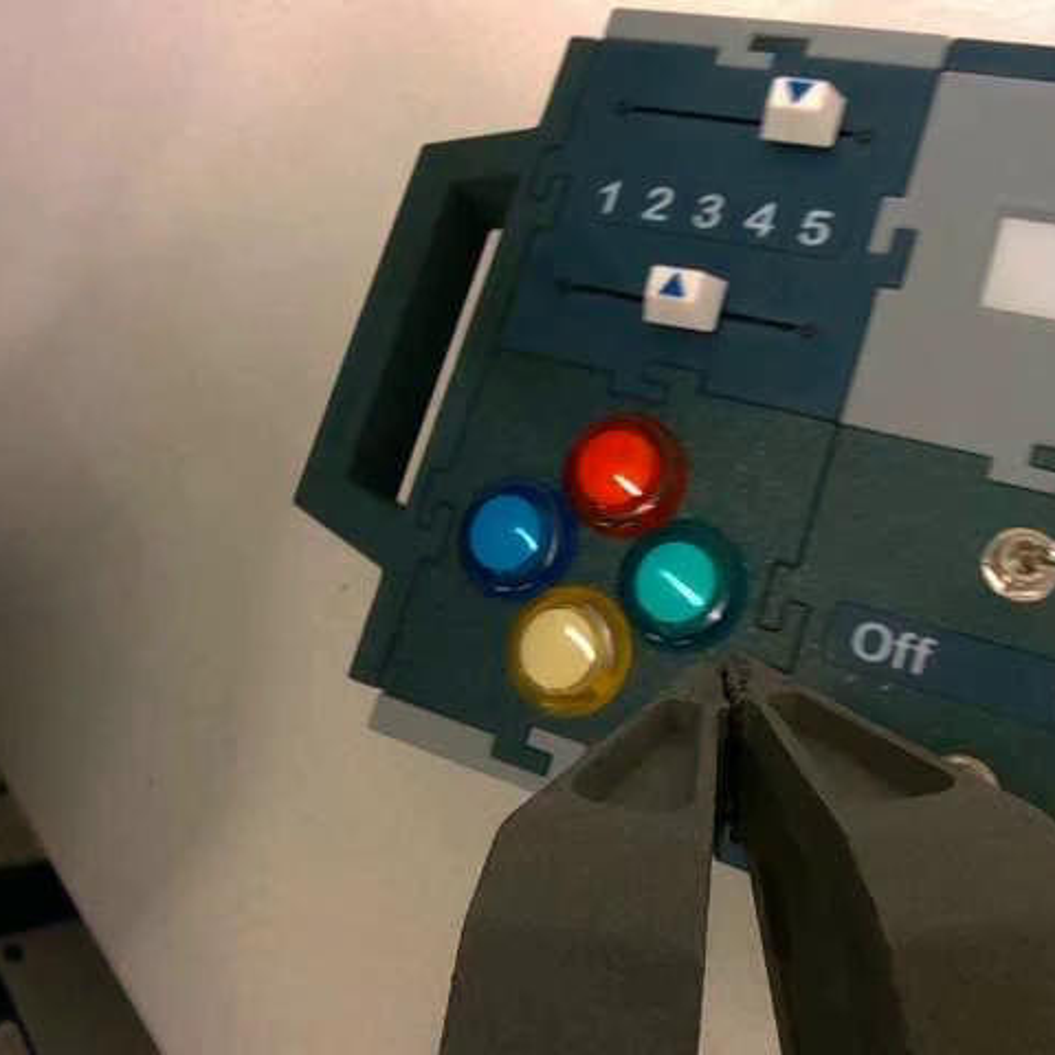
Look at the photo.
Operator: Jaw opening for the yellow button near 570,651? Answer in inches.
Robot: Just about 1.2 inches.
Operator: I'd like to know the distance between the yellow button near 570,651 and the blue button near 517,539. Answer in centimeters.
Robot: My estimate is 3.3 centimeters.
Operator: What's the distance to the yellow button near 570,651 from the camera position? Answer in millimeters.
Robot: 232 millimeters or so.
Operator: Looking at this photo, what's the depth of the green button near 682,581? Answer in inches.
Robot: It's roughly 8.9 inches from the lens.
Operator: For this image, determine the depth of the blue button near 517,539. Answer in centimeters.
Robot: 24.1 centimeters, roughly.
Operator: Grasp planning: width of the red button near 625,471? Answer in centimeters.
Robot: Approximately 3.1 centimeters.
